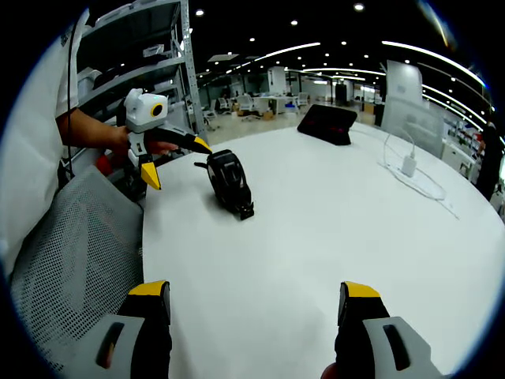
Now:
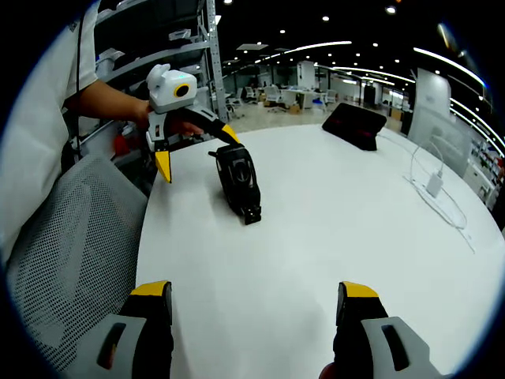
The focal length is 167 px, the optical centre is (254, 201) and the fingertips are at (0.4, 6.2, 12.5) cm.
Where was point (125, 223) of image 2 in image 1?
[124, 236]
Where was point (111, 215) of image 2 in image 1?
[110, 228]
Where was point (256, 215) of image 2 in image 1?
[249, 210]
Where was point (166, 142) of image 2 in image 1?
[149, 156]
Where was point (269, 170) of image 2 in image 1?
[254, 173]
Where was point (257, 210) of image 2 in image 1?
[250, 206]
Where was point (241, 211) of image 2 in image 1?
[235, 208]
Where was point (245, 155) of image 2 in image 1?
[234, 159]
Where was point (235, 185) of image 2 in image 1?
[228, 185]
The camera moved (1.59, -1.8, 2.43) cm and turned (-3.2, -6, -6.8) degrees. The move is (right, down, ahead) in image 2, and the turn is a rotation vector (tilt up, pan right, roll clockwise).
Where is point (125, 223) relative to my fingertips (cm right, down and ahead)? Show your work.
In image 1: (124, 236)
Lens distortion: noticeable, but triangulation still works here
With the camera's turn undone = (124, 236) rotated by (3.2, 6, 6.8) degrees = (148, 211)
Parallax in x = 148 - 125 = 23 px
Pixels from centre = 148 - 254 = -106 px
Depth = (focal length × move right - pixels from centre × move ahead) / parallax = (167 × 1.59 - (-106) × 2.43) / 23 = (265.53 - (-257.58)) / 23 = 523.11 / 23 = 22.7 cm
Right of the camera ≈ -22.7 cm
Down from the camera ≈ 4.0 cm
From the fingertips = (right, down, depth) - fingertips = (-22.7, 4.0, 22.7) - (0.4, 6.2, 12.5) = (-23.1, -2.2, 10.2) cm
Would closing now pinch that exact spot? no
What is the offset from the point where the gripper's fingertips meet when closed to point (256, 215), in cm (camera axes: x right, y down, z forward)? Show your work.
In image 1: (249, 210)
Lens distortion: small
With the camera's turn undone = (249, 210) rotated by (3.2, 6, 6.8) degrees = (266, 201)
Parallax in y = 201 - 215 = -14 px
Pixels from centre = 201 - 201 = 0 px
Depth = (focal length × move down - pixels from centre × move ahead) / parallax = (167 × (-1.8) - 0 × 2.43) / (-14) = (-300.6 - 0) / (-14) = -300.6 / (-14) = 21.5 cm
Right of the camera = (x - centre x) × depth / focal length = (256 - 254) × 21.5 / 167 = 0.3 cm
Down from the camera = (y - centre y) × depth / focal length = (215 - 201) × 21.5 / 167 = 1.8 cm
From the fingertips = (right, down, depth) - fingertips = (0.3, 1.8, 21.5) - (0.4, 6.2, 12.5) = (-0.1, -4.4, 9.0) cm
Would closing now pinch that exact spot? no
